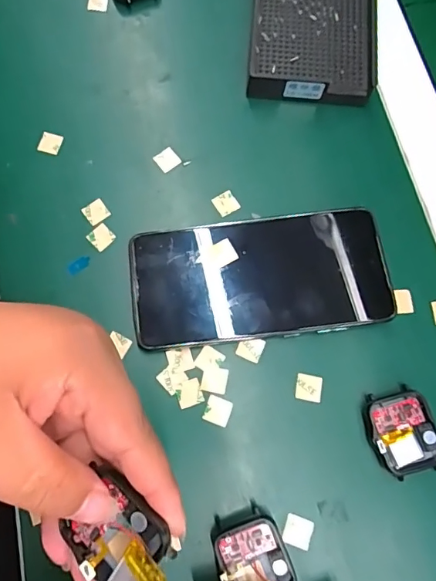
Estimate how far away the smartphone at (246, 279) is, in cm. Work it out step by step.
Edge pixels: (131, 293), (385, 264)
True size across the line of sight ≈ 16.7 cm
Size in the image = √((385 − 131)² + (293 − 264)²) = 256 px
Focal length ≈ 460 px
Distance from the camera = focal length × true size / size in the image = 460 × 16.7 / 256 = 30.0 cm
